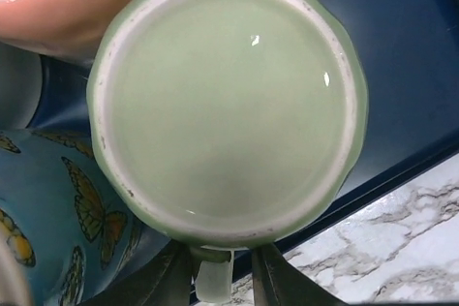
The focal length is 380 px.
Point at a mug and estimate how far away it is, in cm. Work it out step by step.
Pixel: (229, 90)
Edges: (128, 4), (318, 215)
Apparent span = sqrt((318 - 128)^2 + (215 - 4)^2) = 284 px
Real span ≈ 7.3 cm
Depth = focal length * real span / apparent span = 380 * 7.3 / 284 = 9.8 cm
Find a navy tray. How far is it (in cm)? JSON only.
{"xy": [443, 87], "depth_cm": 18.6}
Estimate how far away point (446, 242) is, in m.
0.201
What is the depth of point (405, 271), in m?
0.204
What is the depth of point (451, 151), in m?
0.189
